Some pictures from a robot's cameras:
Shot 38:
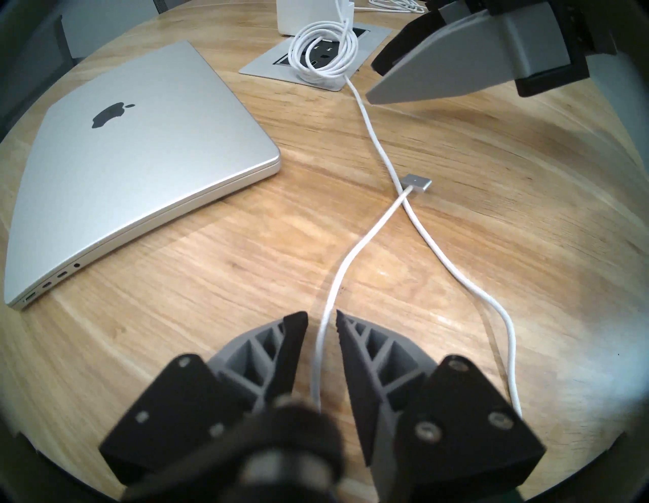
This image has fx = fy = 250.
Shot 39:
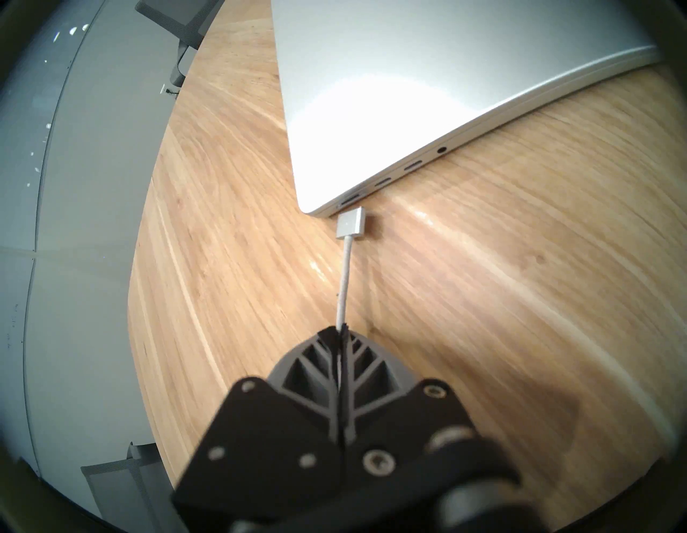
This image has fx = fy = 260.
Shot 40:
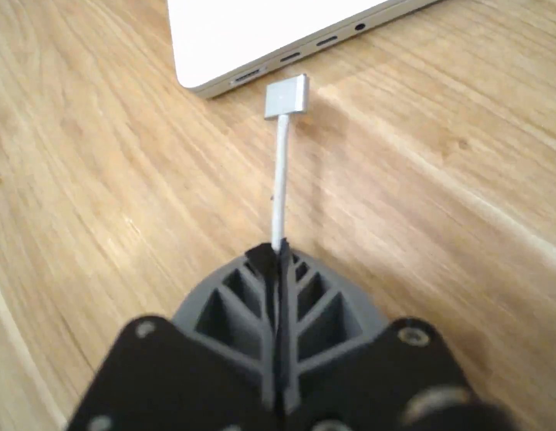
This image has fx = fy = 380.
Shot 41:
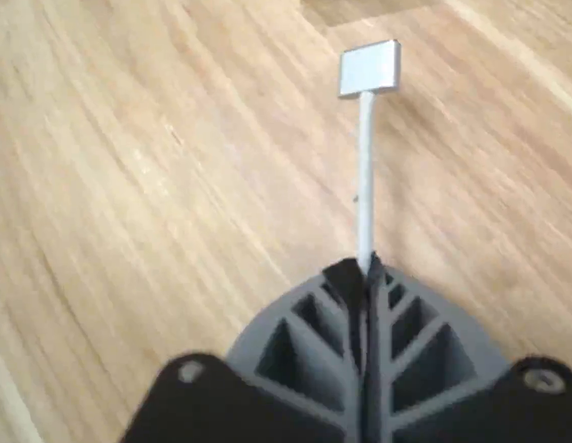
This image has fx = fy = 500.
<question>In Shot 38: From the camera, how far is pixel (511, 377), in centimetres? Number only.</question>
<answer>11</answer>
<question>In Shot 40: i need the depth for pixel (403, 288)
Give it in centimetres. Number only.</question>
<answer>12</answer>
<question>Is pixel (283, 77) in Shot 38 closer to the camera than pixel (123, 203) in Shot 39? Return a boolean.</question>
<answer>True</answer>
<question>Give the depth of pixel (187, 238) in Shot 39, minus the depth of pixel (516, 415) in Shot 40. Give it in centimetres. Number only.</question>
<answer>18</answer>
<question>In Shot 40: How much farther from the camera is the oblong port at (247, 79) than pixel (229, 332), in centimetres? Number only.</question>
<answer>5</answer>
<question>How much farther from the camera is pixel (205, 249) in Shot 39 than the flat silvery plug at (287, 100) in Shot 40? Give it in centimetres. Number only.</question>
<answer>12</answer>
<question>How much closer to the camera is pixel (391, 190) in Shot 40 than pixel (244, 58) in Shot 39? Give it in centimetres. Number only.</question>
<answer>12</answer>
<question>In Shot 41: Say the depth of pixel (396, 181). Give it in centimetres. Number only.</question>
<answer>14</answer>
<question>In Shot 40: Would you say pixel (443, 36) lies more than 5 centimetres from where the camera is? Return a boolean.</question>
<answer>True</answer>
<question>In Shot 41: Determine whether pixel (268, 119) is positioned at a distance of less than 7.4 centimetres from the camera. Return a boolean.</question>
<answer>False</answer>
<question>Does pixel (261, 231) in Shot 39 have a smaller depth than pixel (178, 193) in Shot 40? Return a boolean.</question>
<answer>False</answer>
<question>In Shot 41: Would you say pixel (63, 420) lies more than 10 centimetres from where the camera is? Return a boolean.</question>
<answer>True</answer>
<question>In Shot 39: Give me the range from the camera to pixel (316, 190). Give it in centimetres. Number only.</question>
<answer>13</answer>
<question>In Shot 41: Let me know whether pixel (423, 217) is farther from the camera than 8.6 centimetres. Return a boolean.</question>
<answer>True</answer>
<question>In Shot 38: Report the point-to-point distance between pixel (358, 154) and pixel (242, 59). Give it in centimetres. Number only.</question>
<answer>22</answer>
